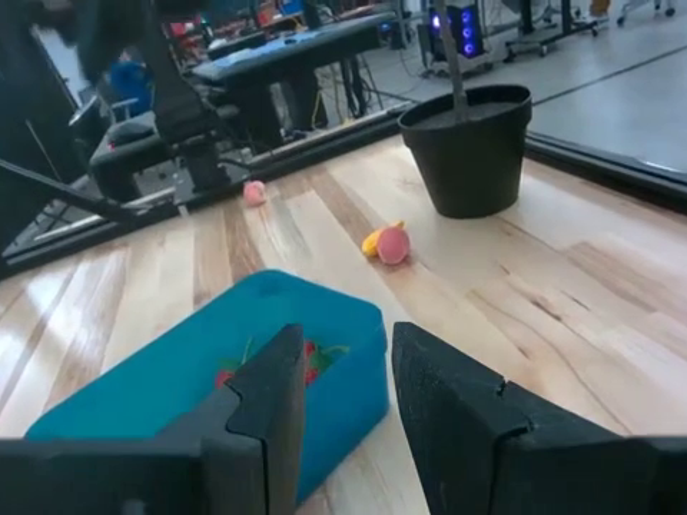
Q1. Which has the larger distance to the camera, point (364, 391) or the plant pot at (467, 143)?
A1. The plant pot at (467, 143)

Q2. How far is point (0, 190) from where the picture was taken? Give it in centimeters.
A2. 63.3 cm

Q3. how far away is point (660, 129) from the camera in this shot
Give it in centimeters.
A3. 247.3 cm

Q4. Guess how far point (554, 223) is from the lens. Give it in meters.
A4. 0.420 m

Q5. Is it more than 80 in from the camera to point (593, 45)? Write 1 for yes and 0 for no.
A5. 1

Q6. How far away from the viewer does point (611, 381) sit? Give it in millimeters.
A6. 269 mm

